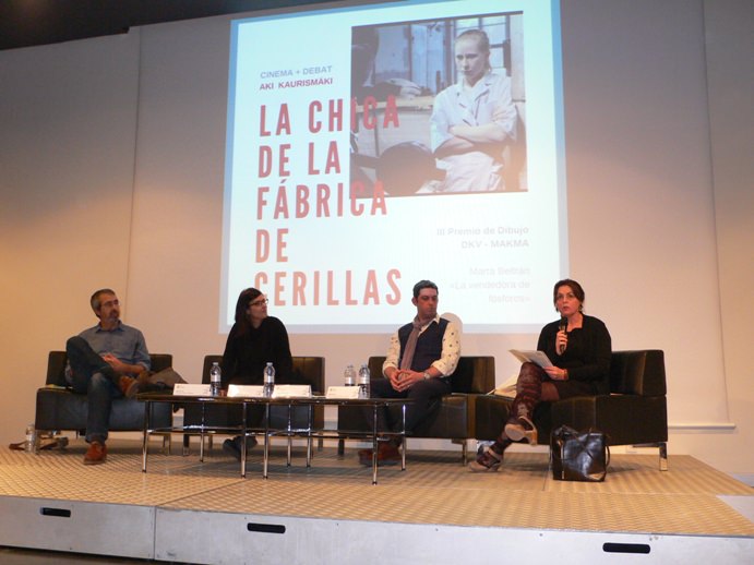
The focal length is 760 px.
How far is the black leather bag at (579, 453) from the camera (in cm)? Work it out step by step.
Endpoints: (550, 453), (609, 453)
Physical size ≈ 26.3 cm
Size in the image = 609 - 550 = 59 px
Depth = focal length × physical size / size in the image = 760 × 26.3 / 59 = 338.8 cm
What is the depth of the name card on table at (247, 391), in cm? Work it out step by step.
Endpoints: (227, 391), (263, 392)
Physical size ≈ 17.1 cm
Size in the image = √((263 - 227)² + (392 - 391)²) = 36 px
Depth = focal length × physical size / size in the image = 760 × 17.1 / 36 = 361.0 cm
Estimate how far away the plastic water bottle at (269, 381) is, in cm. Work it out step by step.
Endpoints: (269, 362), (269, 397)
Physical size ≈ 16.8 cm
Size in the image = 397 - 362 = 35 px
Depth = focal length × physical size / size in the image = 760 × 16.8 / 35 = 364.8 cm
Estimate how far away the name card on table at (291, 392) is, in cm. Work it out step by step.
Endpoints: (273, 391), (311, 391)
Physical size ≈ 17.6 cm
Size in the image = 311 - 273 = 38 px
Depth = focal length × physical size / size in the image = 760 × 17.6 / 38 = 352.0 cm
